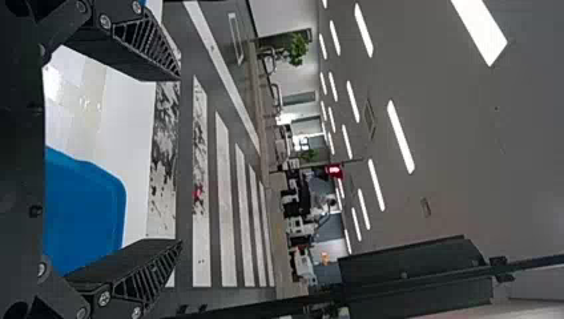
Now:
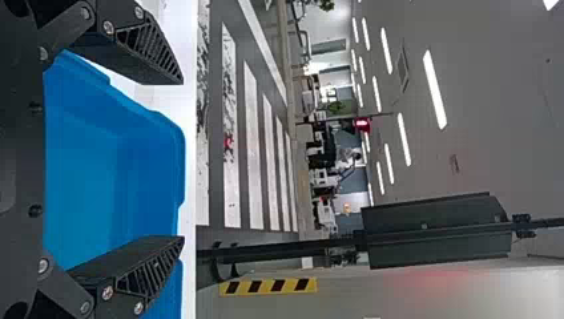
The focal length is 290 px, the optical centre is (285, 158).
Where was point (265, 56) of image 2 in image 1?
[237, 107]
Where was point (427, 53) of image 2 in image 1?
[390, 103]
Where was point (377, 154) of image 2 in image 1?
[351, 200]
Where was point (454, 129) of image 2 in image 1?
[421, 172]
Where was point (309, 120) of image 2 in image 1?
[282, 168]
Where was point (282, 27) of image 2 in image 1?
[254, 80]
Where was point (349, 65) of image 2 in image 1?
[319, 115]
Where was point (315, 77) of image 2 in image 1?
[288, 127]
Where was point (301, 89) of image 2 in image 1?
[273, 138]
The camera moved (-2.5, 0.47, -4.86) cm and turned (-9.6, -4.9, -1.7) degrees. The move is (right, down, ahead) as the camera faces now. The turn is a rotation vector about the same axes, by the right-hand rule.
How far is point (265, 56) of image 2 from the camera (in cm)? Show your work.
Same point in image 1: (237, 107)
Lens distortion: small
With the camera's turn undone = (237, 107) rotated by (9.6, 4.9, 1.7) degrees = (263, 55)
Shift in x = 263 - 265 = -2 px, too small to triangulate
Depth ≈ 527.5 cm
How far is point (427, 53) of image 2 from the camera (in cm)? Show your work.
Same point in image 1: (390, 103)
Lens distortion: small
With the camera's turn undone = (390, 103) rotated by (9.6, 4.9, 1.7) degrees = (427, 51)
Shift in y = 51 - 53 = -2 px, too small to triangulate
Depth ≈ 428.6 cm
